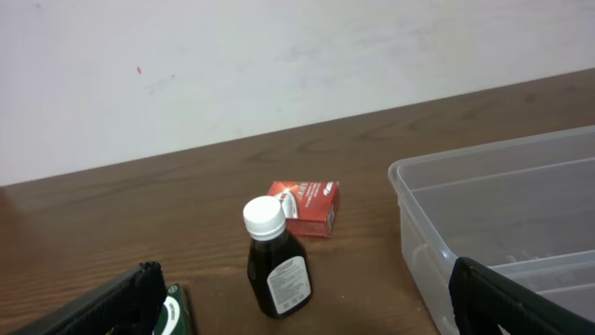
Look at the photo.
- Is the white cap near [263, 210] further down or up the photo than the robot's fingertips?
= up
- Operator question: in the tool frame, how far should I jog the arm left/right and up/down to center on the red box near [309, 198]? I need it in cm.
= 1.1 to the right, 11.4 down
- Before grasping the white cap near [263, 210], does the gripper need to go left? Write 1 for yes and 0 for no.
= 1
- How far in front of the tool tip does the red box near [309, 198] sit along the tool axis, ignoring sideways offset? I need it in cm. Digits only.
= 22.9
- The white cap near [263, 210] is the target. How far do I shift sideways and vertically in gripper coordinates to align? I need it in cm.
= 2.6 to the left, 5.3 down
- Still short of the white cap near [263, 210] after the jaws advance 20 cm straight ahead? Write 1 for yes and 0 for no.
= 0
